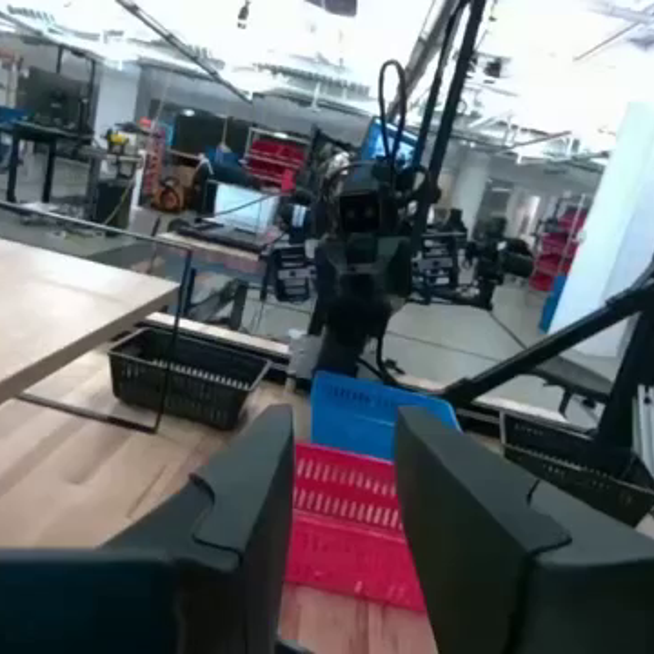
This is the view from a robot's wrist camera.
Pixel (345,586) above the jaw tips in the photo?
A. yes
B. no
B. no
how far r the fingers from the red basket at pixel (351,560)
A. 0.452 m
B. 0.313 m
B. 0.313 m
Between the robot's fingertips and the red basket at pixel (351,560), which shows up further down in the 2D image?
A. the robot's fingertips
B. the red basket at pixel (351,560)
B. the red basket at pixel (351,560)
